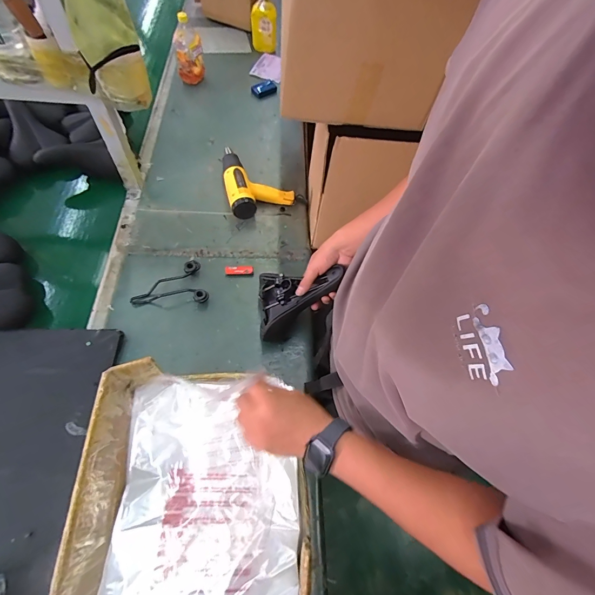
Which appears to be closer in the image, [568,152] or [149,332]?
[568,152]

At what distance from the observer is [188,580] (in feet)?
1.69

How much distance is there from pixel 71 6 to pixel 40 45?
5.28 inches

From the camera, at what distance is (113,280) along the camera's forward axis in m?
0.83

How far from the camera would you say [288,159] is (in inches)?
43.20

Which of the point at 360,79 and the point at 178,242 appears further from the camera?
the point at 178,242

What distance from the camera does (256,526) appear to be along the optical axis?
563mm

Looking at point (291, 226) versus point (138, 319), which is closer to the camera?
point (138, 319)

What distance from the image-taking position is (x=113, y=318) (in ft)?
2.60

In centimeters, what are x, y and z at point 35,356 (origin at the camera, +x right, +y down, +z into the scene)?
(-56.9, 12.8, 70.7)

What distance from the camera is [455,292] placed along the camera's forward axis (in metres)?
0.23

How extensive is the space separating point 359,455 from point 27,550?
2.021 ft

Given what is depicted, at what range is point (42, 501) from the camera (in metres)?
0.62

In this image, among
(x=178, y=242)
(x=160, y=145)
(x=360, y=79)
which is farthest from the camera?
(x=160, y=145)

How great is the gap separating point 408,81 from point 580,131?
1.896 feet

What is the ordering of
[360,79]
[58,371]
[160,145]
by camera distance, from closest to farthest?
[360,79] < [58,371] < [160,145]

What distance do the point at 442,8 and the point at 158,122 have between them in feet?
3.15

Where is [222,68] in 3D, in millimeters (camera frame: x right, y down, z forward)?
(-303, -928, 1322)

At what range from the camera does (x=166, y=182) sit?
100.5 centimetres

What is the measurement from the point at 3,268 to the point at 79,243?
455 millimetres

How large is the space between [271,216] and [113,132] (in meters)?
0.45

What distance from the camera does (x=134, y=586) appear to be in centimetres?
49.8

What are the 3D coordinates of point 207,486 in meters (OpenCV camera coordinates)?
(-0.160, 0.338, 0.583)
